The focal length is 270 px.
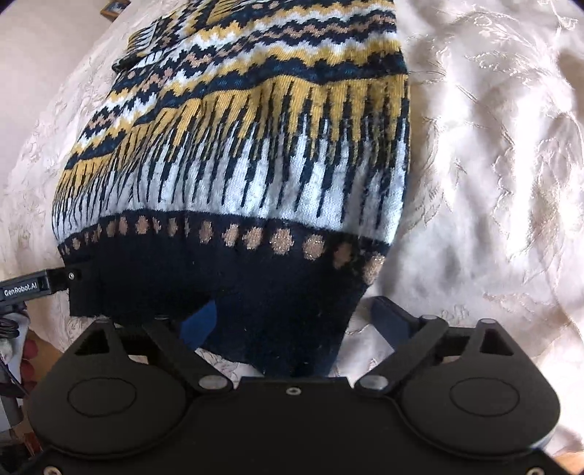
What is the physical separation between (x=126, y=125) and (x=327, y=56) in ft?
0.637

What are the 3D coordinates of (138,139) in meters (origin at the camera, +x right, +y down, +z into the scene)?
(-0.126, -0.080, 0.182)

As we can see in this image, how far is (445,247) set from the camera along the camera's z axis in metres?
0.105

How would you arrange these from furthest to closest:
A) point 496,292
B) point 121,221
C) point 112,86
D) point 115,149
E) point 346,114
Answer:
point 112,86, point 115,149, point 121,221, point 346,114, point 496,292

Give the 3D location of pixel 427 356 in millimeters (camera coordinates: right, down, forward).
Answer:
(37, 32, 64)

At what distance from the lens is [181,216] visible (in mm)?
143

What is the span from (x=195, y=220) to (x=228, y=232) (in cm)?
2.2

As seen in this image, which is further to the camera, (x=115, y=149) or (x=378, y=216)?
(x=115, y=149)

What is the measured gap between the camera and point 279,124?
0.426 feet

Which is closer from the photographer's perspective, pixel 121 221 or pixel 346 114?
pixel 346 114

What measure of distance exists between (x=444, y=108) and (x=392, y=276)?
8.6 cm

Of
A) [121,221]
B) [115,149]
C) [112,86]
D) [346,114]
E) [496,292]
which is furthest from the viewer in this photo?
[112,86]

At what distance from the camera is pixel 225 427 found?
4.2cm

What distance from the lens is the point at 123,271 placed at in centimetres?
16.0

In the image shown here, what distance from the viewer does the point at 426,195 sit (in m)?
0.107

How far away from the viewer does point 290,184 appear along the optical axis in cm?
12.4

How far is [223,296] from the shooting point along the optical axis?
0.135 meters

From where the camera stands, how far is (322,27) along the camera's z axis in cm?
14.7

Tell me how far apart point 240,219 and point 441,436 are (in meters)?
0.120

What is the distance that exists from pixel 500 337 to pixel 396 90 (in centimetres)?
11.6

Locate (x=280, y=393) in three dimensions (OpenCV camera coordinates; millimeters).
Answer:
(-3, 34, 53)

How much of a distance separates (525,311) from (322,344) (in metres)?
0.101

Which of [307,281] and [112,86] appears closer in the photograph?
[307,281]
